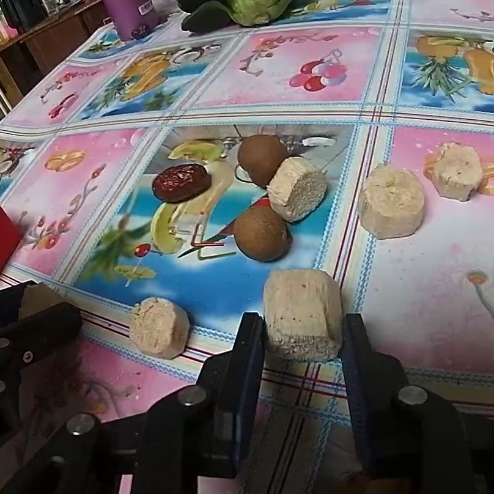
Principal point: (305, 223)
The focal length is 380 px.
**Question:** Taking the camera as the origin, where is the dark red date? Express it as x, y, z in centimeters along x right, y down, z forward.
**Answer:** (-6.3, -2.2, 18.6)

